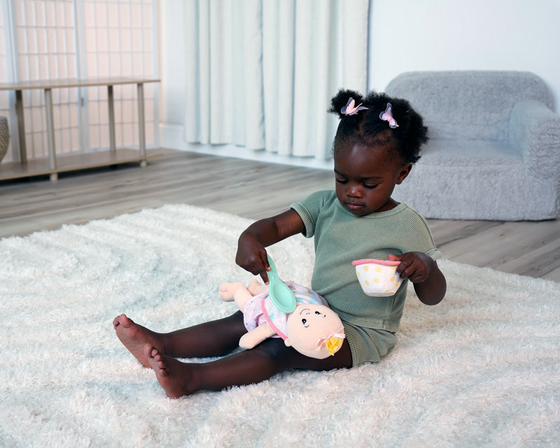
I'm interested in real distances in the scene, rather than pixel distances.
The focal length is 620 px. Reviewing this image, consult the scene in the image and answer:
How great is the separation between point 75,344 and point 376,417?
0.69 metres

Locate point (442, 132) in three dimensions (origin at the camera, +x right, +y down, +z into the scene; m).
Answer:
(0.78, -0.44, 3.01)

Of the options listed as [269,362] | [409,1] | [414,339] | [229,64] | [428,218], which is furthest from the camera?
[229,64]

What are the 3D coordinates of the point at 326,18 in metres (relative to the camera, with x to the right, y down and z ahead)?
(0.26, -1.14, 3.46)

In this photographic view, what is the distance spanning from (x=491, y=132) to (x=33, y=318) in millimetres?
2275

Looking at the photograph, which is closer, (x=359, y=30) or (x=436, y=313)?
(x=436, y=313)

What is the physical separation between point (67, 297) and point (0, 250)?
0.58 metres

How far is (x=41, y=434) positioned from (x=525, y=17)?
2878mm

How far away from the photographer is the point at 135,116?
14.4 ft

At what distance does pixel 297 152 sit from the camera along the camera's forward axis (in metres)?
3.77

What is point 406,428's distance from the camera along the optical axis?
3.49 ft

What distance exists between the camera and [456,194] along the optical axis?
2.67m

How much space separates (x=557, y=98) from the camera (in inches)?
118

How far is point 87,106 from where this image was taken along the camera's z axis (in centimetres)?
407

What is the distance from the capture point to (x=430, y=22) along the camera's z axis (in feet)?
10.8

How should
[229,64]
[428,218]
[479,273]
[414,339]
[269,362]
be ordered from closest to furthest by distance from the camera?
[269,362], [414,339], [479,273], [428,218], [229,64]

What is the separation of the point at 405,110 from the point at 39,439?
0.88m

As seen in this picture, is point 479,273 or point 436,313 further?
point 479,273

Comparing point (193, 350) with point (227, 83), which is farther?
point (227, 83)

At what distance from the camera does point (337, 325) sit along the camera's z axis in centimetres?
119

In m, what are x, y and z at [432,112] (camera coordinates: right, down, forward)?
(0.74, -0.54, 3.00)

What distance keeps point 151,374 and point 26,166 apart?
2.51 m

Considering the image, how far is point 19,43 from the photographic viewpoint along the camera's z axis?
3629 mm
